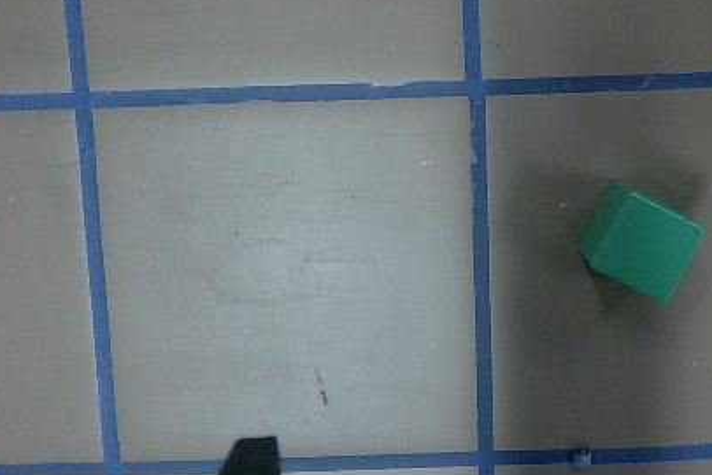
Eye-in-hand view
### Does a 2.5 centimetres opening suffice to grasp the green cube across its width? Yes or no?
no

